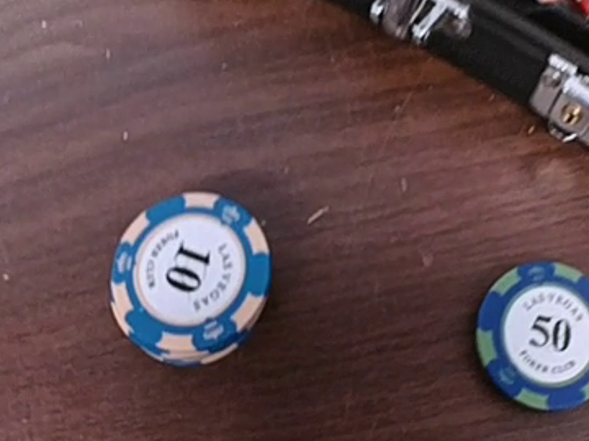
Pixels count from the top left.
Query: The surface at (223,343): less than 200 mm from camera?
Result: yes
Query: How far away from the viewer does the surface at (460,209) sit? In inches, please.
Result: ~6.0 in
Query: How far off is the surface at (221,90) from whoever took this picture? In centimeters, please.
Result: ~17.3 cm
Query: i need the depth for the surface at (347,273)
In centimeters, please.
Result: ~14.6 cm
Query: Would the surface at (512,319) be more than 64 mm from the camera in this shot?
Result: yes
